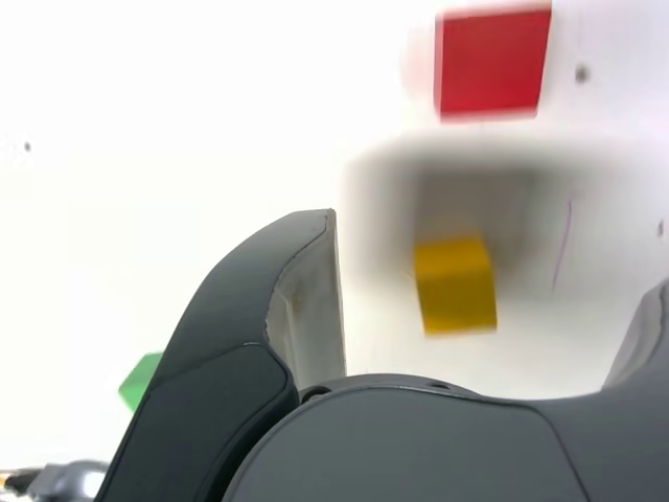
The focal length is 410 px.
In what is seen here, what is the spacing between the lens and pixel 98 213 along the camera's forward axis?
274 mm

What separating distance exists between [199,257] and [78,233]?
8.8cm

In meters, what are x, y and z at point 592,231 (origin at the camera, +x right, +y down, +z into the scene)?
(0.151, -0.012, 0.234)

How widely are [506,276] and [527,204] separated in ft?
0.159

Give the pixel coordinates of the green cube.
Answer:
[141,379]

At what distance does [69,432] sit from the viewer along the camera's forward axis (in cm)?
40.2

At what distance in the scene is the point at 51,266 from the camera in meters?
0.302

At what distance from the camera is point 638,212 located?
0.739 ft

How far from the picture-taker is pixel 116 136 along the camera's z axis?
24.6cm

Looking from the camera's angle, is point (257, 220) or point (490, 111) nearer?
point (490, 111)

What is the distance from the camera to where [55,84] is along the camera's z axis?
235 mm

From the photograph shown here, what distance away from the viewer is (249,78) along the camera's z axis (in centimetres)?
21.9

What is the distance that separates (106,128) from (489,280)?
0.239 meters

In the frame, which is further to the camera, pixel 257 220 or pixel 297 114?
pixel 257 220

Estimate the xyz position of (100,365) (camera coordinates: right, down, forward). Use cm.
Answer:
(-19.8, 9.8, 34.8)

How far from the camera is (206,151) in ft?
0.795

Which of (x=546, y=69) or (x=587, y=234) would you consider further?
(x=587, y=234)

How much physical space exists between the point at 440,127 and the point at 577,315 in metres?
0.153

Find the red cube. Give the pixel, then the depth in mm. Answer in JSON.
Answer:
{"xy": [490, 63], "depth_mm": 166}

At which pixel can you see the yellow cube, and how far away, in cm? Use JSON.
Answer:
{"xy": [454, 283], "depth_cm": 21.9}
